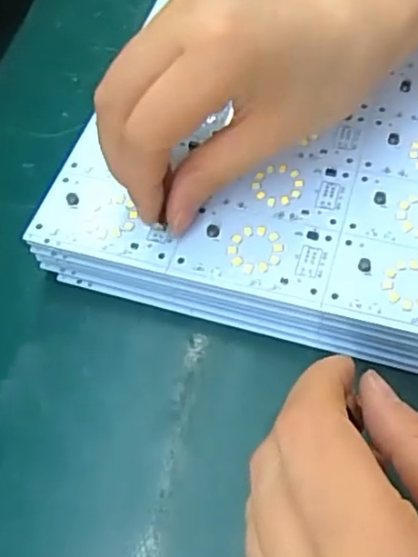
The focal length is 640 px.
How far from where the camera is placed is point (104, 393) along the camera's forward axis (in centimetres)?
25.5

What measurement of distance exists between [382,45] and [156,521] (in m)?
0.19

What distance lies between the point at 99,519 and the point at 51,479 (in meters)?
0.02

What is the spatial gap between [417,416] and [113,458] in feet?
0.39

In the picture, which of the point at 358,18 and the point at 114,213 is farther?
the point at 114,213

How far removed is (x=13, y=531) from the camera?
23.5 centimetres

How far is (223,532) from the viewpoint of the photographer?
22.5cm

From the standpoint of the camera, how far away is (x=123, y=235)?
0.835 ft

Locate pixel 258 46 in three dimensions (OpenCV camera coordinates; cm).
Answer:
(1.6, -7.6, 20.1)

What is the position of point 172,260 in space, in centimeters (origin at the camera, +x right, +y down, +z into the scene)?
(-1.4, -0.8, 24.7)

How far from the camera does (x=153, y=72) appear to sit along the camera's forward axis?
0.21 metres

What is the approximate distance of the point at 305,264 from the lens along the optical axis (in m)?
0.24

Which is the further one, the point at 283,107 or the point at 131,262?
the point at 131,262

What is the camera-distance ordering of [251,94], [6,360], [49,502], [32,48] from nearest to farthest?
[251,94] → [49,502] → [6,360] → [32,48]

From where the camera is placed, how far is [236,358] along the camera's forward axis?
9.94 inches

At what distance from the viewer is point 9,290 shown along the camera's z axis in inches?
10.95

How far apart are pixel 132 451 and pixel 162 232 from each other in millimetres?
82

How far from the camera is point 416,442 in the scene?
0.17 meters

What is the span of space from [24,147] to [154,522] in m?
0.18

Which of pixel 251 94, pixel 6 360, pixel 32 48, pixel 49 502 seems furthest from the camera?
pixel 32 48

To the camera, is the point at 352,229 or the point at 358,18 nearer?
the point at 358,18

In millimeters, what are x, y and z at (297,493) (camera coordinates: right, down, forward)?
(20, 47, 145)
